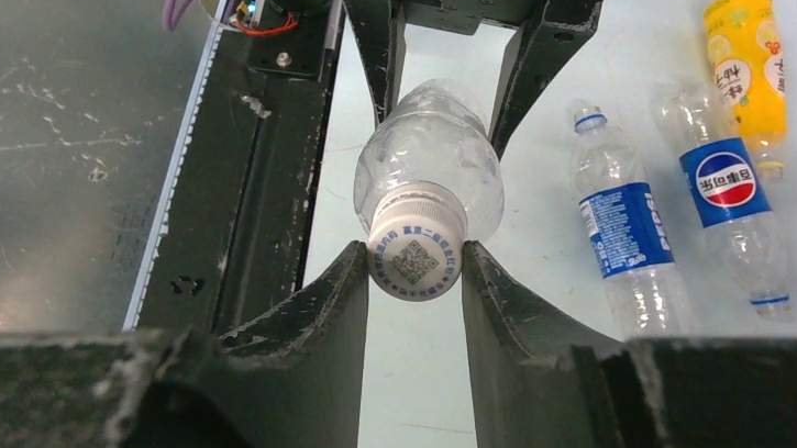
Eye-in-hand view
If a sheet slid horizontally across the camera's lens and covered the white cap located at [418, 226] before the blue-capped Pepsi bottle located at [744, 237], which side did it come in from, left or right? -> left
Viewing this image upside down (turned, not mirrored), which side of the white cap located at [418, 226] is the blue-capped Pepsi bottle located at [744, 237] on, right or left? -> left
